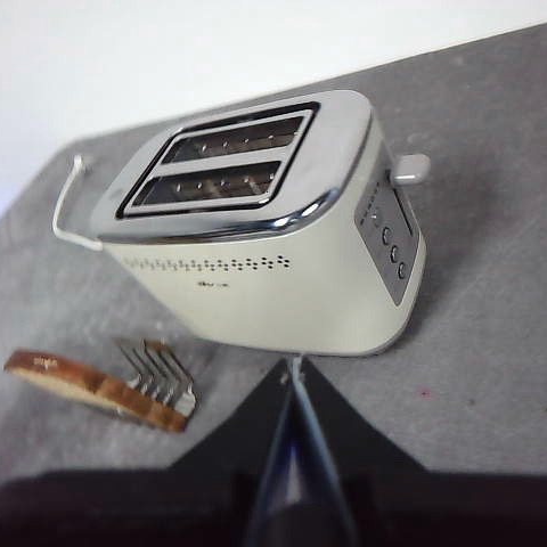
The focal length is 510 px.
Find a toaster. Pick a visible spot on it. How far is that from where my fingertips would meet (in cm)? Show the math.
Where the fingertips would meet: pixel (298, 395), depth ≈ 12.3 cm
Toaster: pixel (263, 219), depth ≈ 33.9 cm
Ahead = object depth - fingertip depth = 33.9 - 12.3 = 21.6 cm
Right of the fingertips ≈ -2.1 cm
Down from the fingertips ≈ -6.4 cm
Distance = √(ahead² + right² + down²) = √(21.6² + (-2.1)² + (-6.4)²) = 22.6 cm
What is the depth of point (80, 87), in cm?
100.5
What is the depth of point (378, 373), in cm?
44.0
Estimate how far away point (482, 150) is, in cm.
56.1
